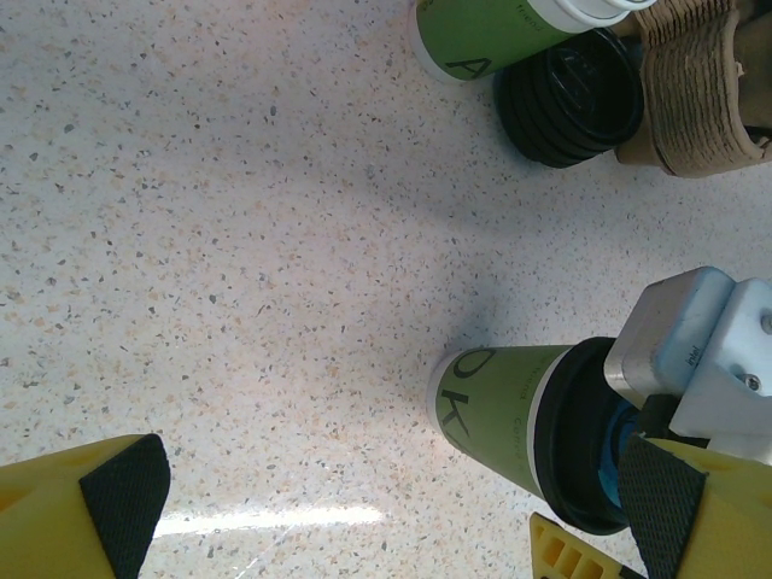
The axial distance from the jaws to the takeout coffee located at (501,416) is 11 cm.
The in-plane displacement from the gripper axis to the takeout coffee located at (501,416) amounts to 5 cm to the right and 9 cm down.
